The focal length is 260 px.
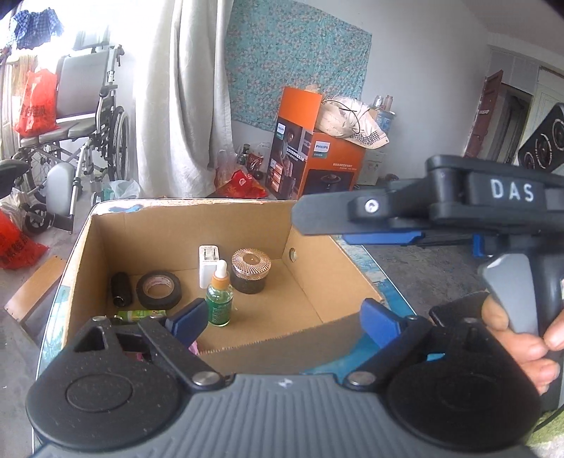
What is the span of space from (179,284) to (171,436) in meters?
0.344

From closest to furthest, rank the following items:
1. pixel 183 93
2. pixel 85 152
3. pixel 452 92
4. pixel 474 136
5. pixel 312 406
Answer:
pixel 312 406 → pixel 85 152 → pixel 183 93 → pixel 452 92 → pixel 474 136

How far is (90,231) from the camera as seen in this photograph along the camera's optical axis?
0.264 metres

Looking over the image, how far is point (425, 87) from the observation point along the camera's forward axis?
218.7 cm

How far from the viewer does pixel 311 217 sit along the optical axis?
0.141m

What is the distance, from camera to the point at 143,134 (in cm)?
107.9

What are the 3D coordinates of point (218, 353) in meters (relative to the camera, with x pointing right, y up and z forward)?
(-0.051, -0.089, 0.190)

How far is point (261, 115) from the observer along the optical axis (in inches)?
74.84

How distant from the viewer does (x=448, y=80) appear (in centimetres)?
220.1

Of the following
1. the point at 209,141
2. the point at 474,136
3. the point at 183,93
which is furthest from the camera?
the point at 474,136

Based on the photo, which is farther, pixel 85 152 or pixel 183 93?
pixel 183 93

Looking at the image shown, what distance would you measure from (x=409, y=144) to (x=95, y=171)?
290.6 centimetres

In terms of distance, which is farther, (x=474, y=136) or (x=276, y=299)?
(x=474, y=136)

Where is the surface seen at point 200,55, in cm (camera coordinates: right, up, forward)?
(-37.7, 84.1, 94.4)

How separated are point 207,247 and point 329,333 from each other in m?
0.223

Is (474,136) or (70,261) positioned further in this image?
(474,136)

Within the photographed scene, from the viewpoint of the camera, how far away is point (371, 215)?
116 millimetres

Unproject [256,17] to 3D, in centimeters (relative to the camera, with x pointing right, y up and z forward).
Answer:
(-18.7, 159.8, 138.6)

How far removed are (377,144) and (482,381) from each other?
5.350ft

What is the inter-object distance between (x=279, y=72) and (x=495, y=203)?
2.085m

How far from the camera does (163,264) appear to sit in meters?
0.380

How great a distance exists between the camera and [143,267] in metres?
0.366

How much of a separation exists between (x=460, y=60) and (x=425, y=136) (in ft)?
3.898
